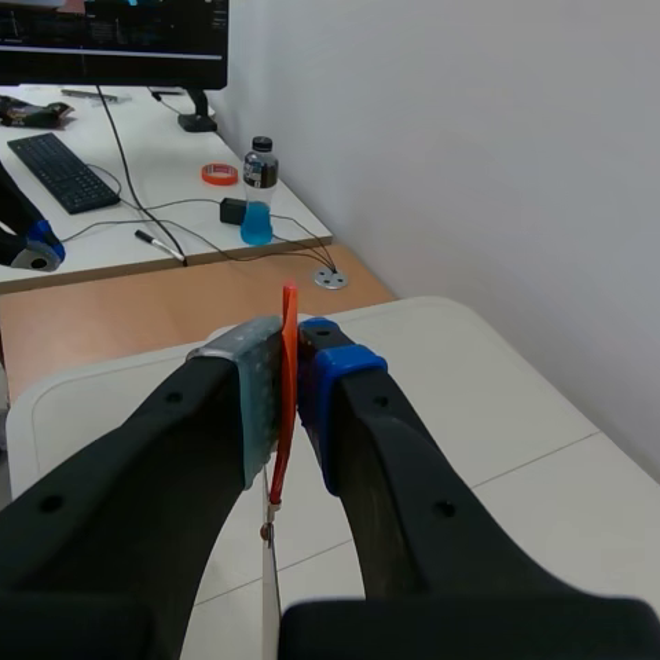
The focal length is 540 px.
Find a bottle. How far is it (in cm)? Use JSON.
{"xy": [261, 165], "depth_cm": 104.6}
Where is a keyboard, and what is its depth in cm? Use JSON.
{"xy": [76, 186], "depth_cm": 119.6}
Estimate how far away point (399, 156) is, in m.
0.991
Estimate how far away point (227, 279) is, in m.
1.058
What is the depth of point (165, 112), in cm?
166.8
